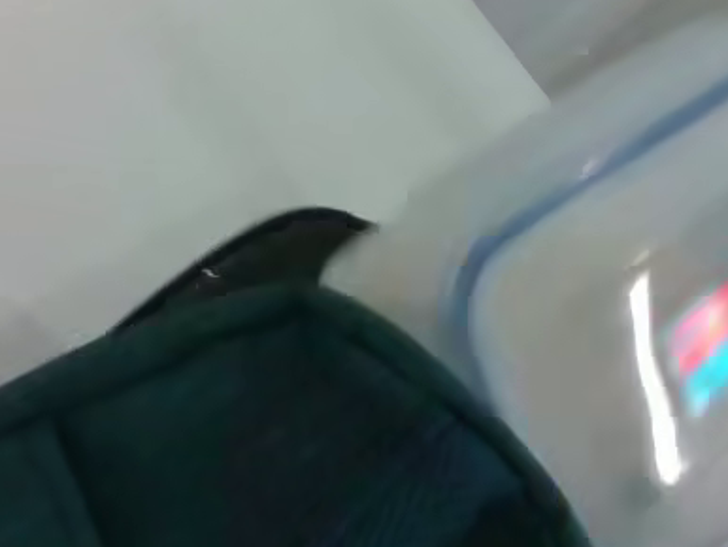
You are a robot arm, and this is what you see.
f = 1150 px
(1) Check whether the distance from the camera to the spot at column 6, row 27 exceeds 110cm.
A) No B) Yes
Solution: A)
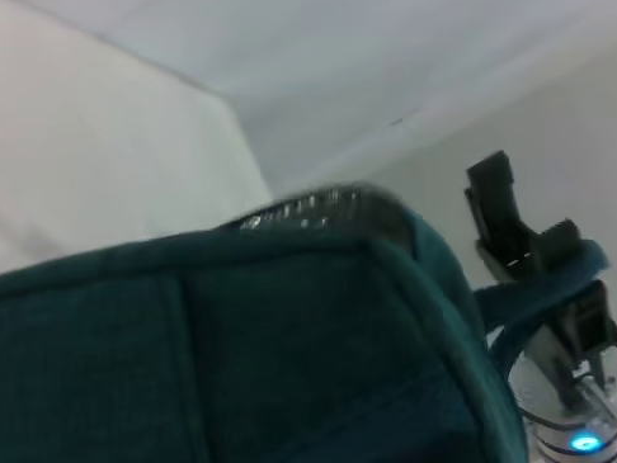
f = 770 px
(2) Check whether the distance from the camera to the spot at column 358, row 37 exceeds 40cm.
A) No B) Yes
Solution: B)
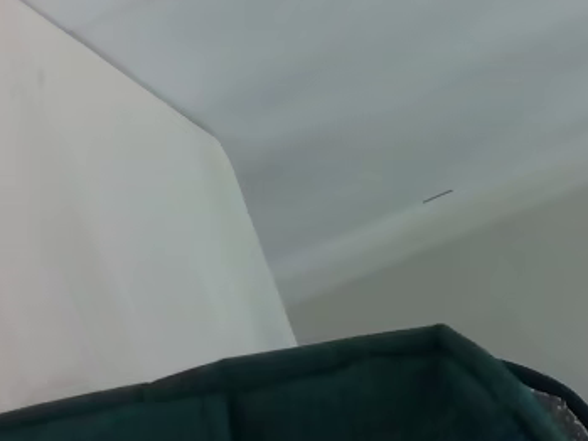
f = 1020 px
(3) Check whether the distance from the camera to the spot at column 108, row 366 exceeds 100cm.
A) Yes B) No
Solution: B)
